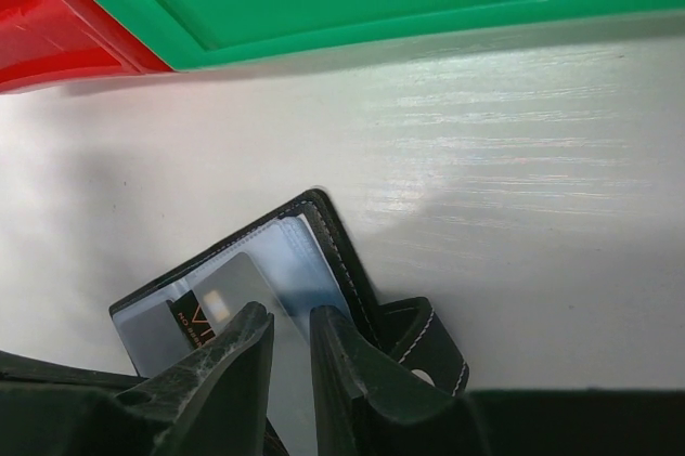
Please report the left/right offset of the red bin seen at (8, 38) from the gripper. About 8.9 centimeters left, I think.
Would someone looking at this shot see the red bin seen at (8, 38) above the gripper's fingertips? Yes.
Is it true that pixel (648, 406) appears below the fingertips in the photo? Yes.
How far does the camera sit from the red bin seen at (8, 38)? Its depth is about 14.5 centimeters.
